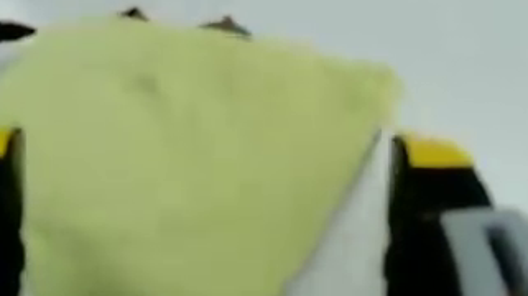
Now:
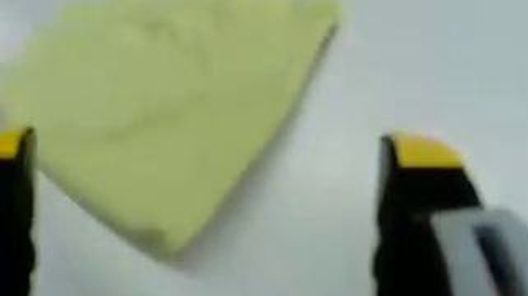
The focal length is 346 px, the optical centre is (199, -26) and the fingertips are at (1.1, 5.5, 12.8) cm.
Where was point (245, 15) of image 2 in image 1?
[266, 91]
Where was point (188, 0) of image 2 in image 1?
[190, 53]
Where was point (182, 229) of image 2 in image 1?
out of view
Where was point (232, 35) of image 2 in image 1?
[251, 120]
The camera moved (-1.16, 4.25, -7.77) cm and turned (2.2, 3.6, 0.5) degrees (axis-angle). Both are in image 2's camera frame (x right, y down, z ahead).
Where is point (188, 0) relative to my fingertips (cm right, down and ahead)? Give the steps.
Match in image 1: (190, 53)
Lens distortion: small
Corrected for the turn = (190, 53) rotated by (-2.2, -3.6, -0.5) degrees = (169, 68)
Shift in y = 68 - 0 = 68 px
Pixels from centre = 68 - (-26) = 94 px
Depth = (focal length · move down - pixels from centre · move ahead) / shift = (346 · 4.25 - 94 · (-7.77)) / 68 = (1470.5 - (-730.38)) / 68 = 2200.88 / 68 = 32.4 cm
Right of the camera = (x - centre x) · depth / focal length = (188 - 199) · 32.4 / 346 = -1.0 cm
Down from the camera = (y - centre y) · depth / focal length = (0 - (-26)) · 32.4 / 346 = 2.4 cm
From the fingertips = (right, down, depth) - fingertips = (-1.0, 2.4, 32.4) - (1.1, 5.5, 12.8) = (-2.1, -3.1, 19.6) cm
Between the fingers? no
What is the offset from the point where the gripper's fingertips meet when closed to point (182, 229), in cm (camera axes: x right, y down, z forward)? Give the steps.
Match in image 1: out of view, so can't triangulate
Depth by eye ≈ 14.3 cm
Right of the camera ≈ -0.9 cm
Down from the camera ≈ 13.2 cm
From the fingertips = (right, down, depth) - fingertips = (-0.9, 13.2, 14.3) - (1.1, 5.5, 12.8) = (-2.0, 7.7, 1.5) cm
Between the fingers? no
